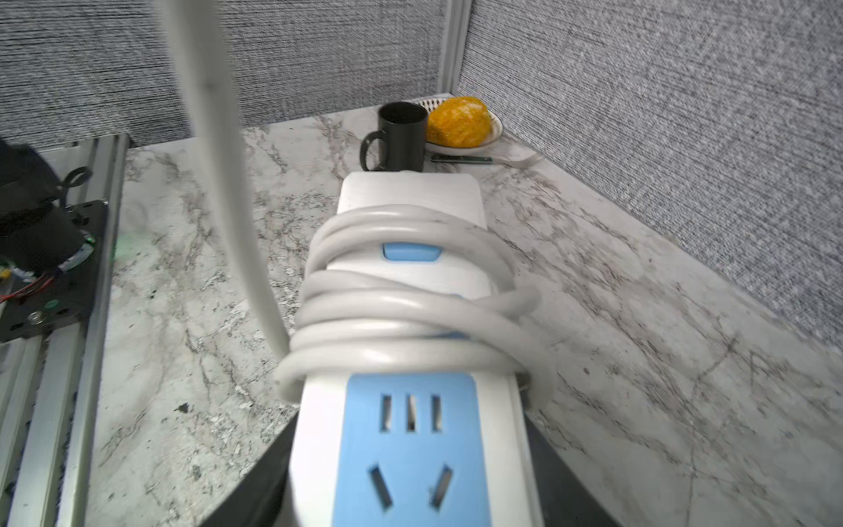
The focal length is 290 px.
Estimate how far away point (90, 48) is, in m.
0.49
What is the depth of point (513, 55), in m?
0.63
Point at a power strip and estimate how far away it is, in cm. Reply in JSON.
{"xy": [411, 455], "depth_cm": 6.2}
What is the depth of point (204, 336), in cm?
31.6
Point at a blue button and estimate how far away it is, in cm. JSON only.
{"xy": [411, 251], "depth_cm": 8.6}
